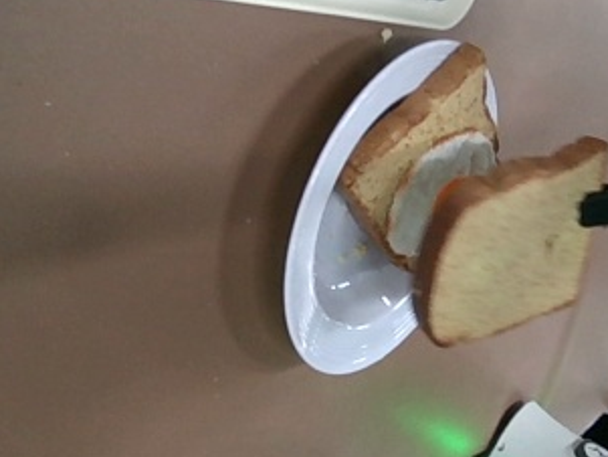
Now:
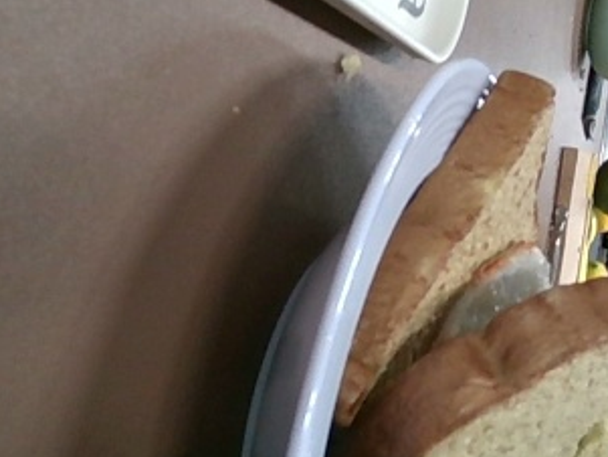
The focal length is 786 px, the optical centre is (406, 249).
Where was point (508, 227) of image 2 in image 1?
[460, 121]
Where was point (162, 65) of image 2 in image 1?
[284, 52]
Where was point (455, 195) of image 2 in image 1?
[418, 104]
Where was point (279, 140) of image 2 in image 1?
[339, 72]
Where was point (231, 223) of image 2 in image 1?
[311, 106]
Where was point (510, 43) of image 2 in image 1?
out of view
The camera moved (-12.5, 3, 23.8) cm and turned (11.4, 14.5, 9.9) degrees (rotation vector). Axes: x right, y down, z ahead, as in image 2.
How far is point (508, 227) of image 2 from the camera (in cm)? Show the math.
In image 1: (460, 121)
Lens distortion: small
Without the rotation = (460, 121) rotated by (-11.4, -14.5, -9.9) degrees = (251, 288)
Shift in x = 251 - 508 = -257 px
Pixels from centre = 251 - 406 = -155 px
Depth = (focal length * move right - pixels from centre * move ahead) / shift = (786 * (-12.5) - (-155) * 23.8) / (-257) = (-9825 - (-3689)) / (-257) = -6136 / (-257) = 23.9 cm
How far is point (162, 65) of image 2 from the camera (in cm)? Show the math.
In image 1: (284, 52)
Lens distortion: small
Without the rotation = (284, 52) rotated by (-11.4, -14.5, -9.9) degrees = (53, 246)
Shift in y = 246 - 65 = 181 px
Pixels from centre = 246 - 249 = -3 px
Depth = (focal length * move down - pixels from centre * move ahead) / shift = (786 * 3 - (-3) * 23.8) / 181 = (2358 - (-71.4)) / 181 = 2429.4 / 181 = 13.4 cm
